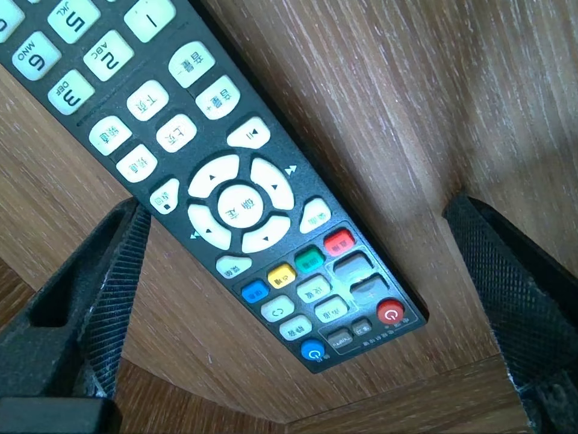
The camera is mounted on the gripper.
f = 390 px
Query: Identify the one closer to the camera: the spot at (565, 199) or the spot at (444, 384).
Result: The spot at (565, 199).
Query: How far back from the lens is the spot at (401, 31)? No need to be exact. Write numbers in words.
Result: Ten centimetres.
Query: In this picture, how far from the camera is the spot at (573, 256)? No need to be exact. Write numbers in words.
Result: Fourteen centimetres.
Query: How far is the spot at (211, 290) from me, looking through this camera? No need to be exact. Write numbers in words.
Result: Fifteen centimetres.
Query: Need depth of the spot at (473, 353) from the camera. No need to be exact. Write numbers in words.
Result: Sixteen centimetres.
Query: Depth of the spot at (268, 41) from the viewer? No need to be exact. Write numbers in words.
Result: Eleven centimetres.
Query: Measure how far the spot at (444, 384) and the spot at (268, 41) are from each other. No need to be exact. Write numbers in words.
Result: Fourteen centimetres.
